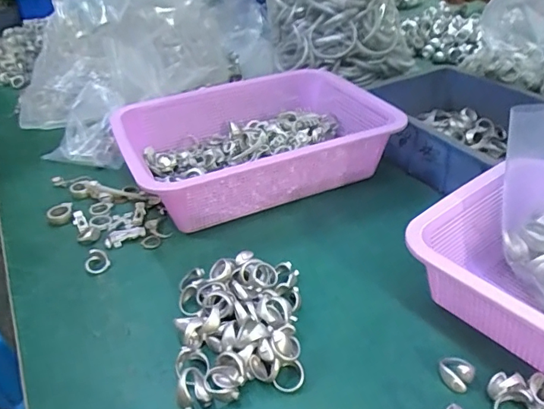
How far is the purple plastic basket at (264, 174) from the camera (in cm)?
56.7
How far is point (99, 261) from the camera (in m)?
0.45
